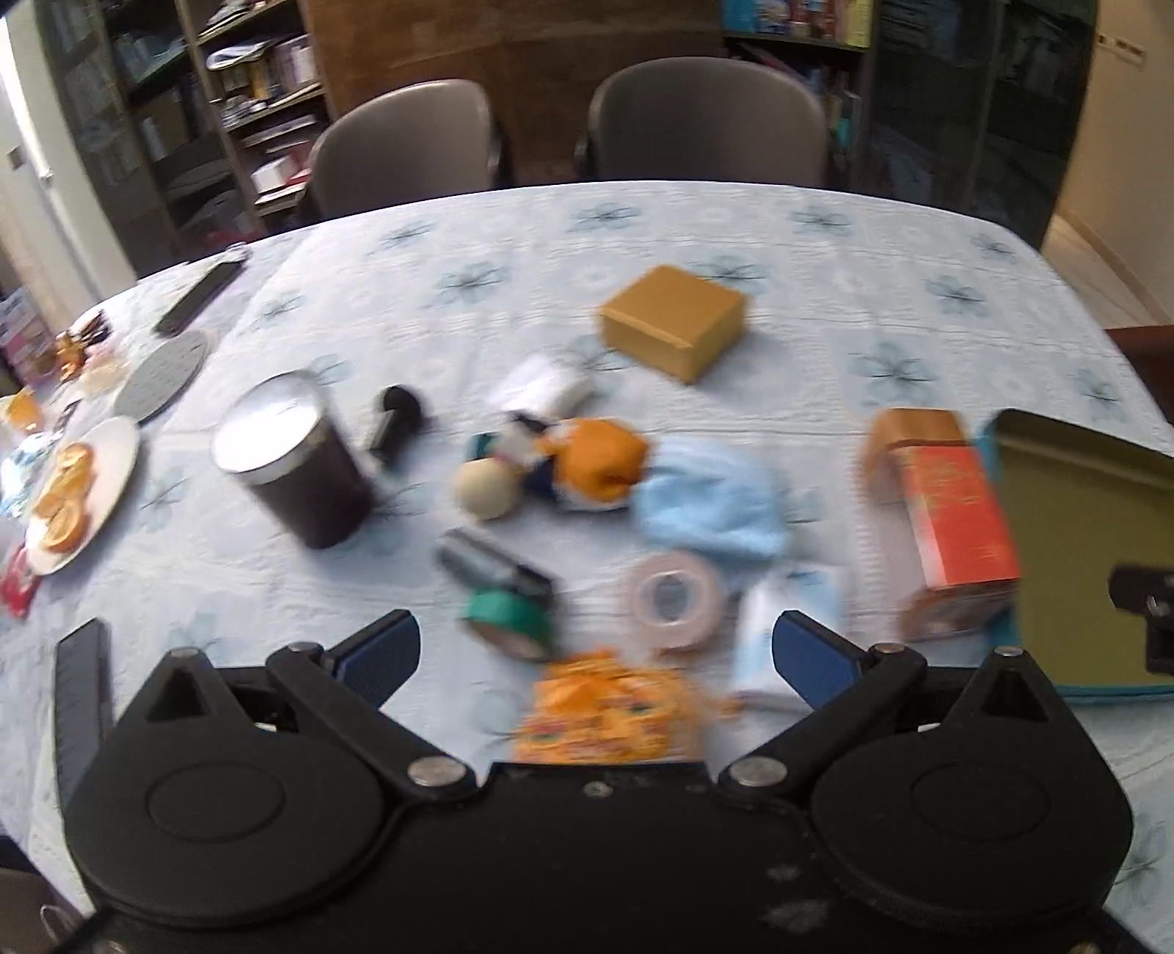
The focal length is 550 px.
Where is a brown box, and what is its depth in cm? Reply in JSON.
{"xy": [676, 318], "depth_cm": 39.4}
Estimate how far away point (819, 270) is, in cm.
49.1
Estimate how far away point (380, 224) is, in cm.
64.7
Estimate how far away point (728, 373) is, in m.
0.408
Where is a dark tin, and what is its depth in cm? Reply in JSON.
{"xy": [293, 461], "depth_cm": 27.6}
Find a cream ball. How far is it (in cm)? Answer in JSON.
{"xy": [485, 487], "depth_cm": 32.4}
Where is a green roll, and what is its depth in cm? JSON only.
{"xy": [507, 624], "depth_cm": 25.0}
